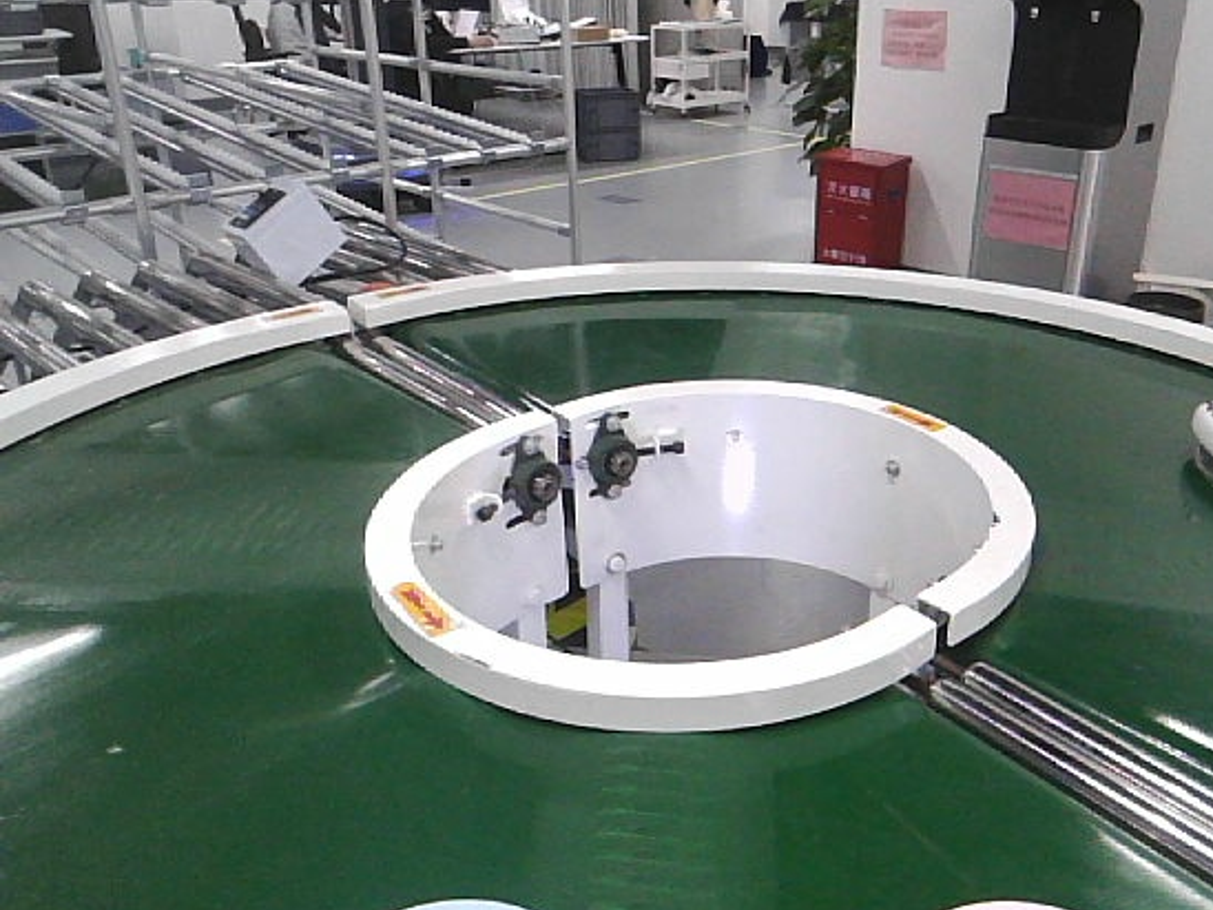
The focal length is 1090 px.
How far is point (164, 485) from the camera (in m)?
1.174
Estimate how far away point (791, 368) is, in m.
1.503
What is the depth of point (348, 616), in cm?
94.1
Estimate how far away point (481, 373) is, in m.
1.483
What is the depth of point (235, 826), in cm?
72.5
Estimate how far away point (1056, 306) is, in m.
1.633
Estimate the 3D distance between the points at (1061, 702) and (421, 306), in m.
1.152
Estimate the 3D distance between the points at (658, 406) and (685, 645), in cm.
102.6
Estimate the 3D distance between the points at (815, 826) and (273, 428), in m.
0.887
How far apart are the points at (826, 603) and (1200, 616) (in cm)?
152.6
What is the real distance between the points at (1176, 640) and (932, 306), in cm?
89.1
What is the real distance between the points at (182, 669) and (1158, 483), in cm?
97.8
